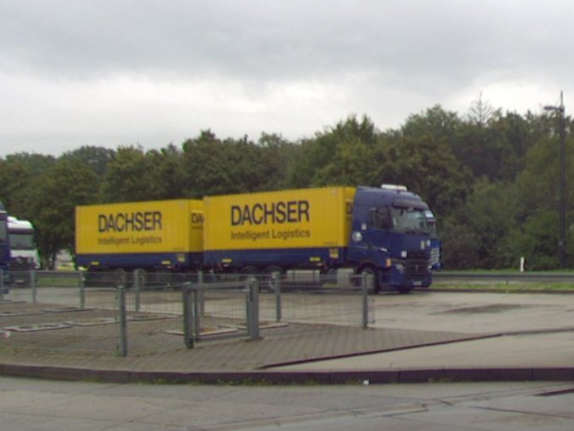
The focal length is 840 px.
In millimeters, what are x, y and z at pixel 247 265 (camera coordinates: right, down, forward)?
(-1555, 2001, 35283)

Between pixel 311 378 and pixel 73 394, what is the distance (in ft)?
8.69

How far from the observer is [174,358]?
37.4ft

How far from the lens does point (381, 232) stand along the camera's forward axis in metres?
30.7

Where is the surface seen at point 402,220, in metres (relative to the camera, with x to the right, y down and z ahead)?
(4.48, 0.16, 32.70)

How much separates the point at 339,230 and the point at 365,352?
2056cm

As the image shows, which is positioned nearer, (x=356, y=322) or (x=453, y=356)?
(x=453, y=356)

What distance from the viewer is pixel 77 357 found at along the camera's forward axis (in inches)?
474

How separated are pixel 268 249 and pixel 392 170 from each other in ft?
64.2

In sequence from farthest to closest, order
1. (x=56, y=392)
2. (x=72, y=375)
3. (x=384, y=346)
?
(x=384, y=346)
(x=72, y=375)
(x=56, y=392)

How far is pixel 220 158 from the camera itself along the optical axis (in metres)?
62.8

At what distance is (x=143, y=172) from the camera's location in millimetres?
66101

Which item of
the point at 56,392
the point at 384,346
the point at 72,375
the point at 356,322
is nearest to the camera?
the point at 56,392

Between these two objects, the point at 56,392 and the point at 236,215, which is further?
the point at 236,215

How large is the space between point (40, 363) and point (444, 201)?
42.7 m

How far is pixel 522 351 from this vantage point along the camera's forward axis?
36.1ft

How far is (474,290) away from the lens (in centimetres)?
3155

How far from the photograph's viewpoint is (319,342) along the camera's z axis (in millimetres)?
12777

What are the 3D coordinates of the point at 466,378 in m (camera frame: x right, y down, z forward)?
(2.00, 1.78, 9.27)

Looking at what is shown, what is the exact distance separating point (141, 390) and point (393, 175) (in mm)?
43047

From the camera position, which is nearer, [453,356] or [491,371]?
[491,371]

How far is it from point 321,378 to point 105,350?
160 inches

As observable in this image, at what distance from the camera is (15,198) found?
3135 inches
